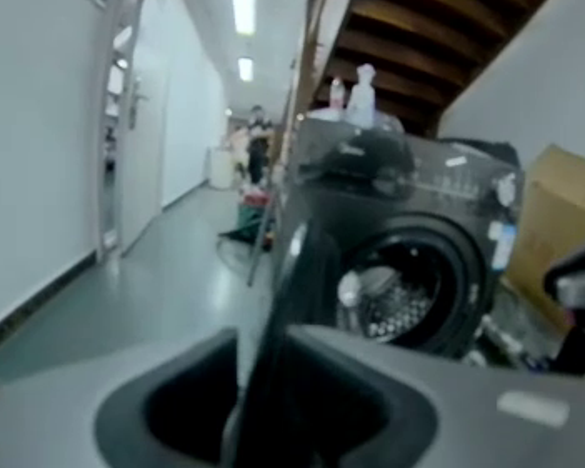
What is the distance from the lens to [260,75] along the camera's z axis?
3.869 m

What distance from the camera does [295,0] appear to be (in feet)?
6.523

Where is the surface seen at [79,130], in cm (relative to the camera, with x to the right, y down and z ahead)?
(-105.4, -49.9, 91.5)

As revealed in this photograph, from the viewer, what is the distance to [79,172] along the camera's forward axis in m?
0.990

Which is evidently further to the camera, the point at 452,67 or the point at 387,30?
the point at 452,67

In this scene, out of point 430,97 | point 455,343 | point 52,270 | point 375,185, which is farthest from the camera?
point 430,97

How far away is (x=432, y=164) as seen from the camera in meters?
0.466

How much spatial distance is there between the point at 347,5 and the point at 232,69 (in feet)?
9.361

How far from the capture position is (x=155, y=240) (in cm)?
170.0

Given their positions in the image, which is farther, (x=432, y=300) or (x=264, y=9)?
(x=264, y=9)

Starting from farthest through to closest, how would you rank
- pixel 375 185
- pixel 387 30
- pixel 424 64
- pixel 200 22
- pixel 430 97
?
pixel 200 22, pixel 430 97, pixel 424 64, pixel 387 30, pixel 375 185

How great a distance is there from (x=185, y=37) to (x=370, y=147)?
8.387 ft

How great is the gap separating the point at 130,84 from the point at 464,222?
164.3cm

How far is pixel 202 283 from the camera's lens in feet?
4.440

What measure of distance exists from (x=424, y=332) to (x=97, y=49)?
1.829m

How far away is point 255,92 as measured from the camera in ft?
11.746

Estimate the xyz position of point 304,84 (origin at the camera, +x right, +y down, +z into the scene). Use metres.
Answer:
(0.125, -1.254, 1.891)

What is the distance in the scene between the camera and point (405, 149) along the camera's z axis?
45.7 cm

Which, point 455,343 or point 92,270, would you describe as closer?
point 455,343

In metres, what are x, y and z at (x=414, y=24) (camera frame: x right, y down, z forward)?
(0.864, -1.363, 1.281)

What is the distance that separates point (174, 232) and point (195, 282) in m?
0.743

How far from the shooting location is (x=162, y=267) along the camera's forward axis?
1401 millimetres

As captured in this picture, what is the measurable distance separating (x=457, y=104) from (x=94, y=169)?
2.874m
